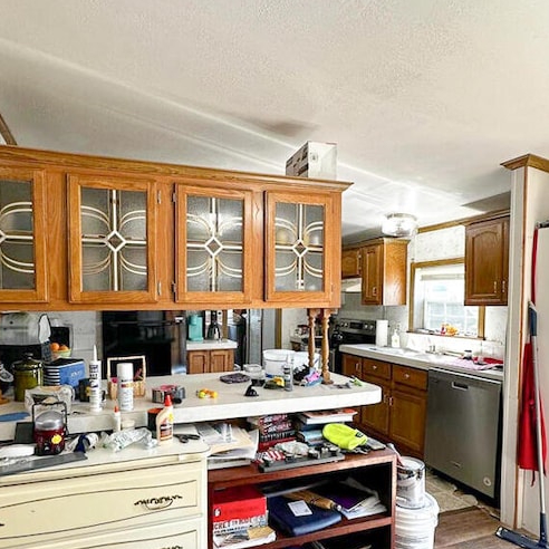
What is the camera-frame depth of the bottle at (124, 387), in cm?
185.7
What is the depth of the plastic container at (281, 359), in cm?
247.5
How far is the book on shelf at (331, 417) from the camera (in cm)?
221.7
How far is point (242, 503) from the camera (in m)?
1.92
